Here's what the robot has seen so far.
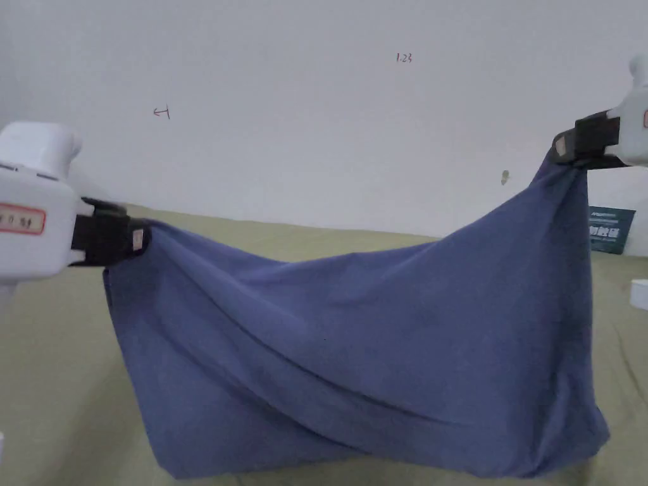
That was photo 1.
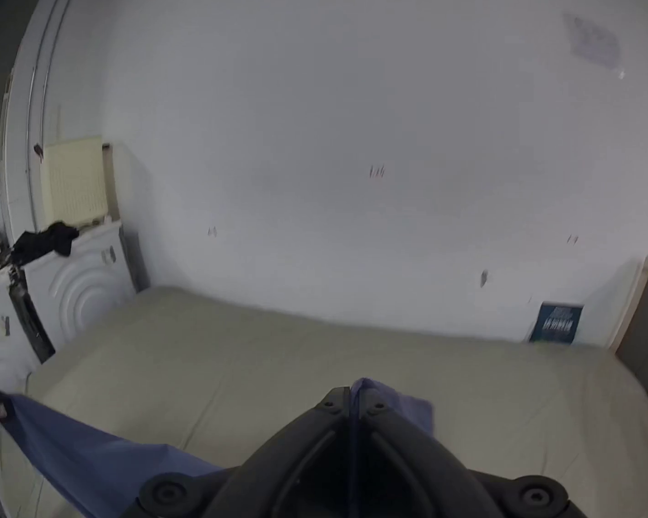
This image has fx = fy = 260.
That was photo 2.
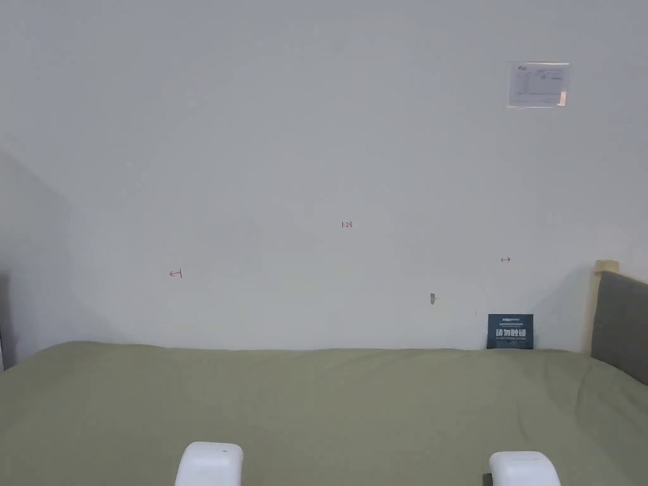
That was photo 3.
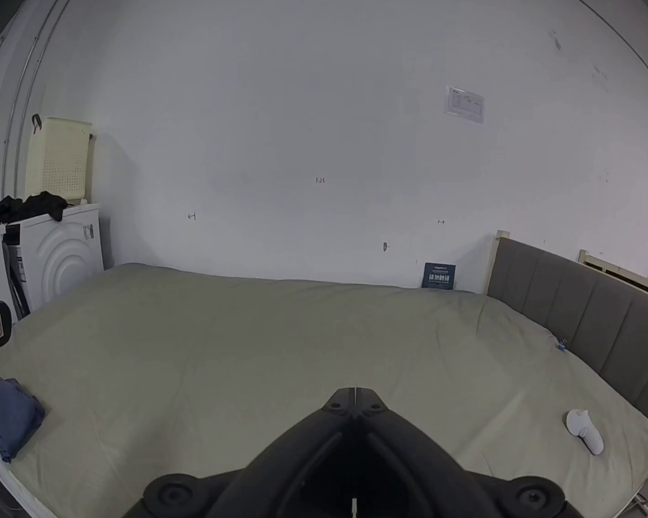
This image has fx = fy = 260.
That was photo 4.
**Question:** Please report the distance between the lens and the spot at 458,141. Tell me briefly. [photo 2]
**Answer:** The spot at 458,141 is at a depth of 57.6 cm.

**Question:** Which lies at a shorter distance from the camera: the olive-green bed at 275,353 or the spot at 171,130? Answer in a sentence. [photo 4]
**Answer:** Comparing how far the olive-green bed at 275,353 and the spot at 171,130 are from the camera, the nearer is the olive-green bed at 275,353.

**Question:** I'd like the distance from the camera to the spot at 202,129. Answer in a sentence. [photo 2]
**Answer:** Seen from the camera, the spot at 202,129 lies at a depth of 85.2 cm.

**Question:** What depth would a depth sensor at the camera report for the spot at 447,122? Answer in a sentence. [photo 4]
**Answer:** Measured from the camera, the spot at 447,122 is 107.0 cm away.

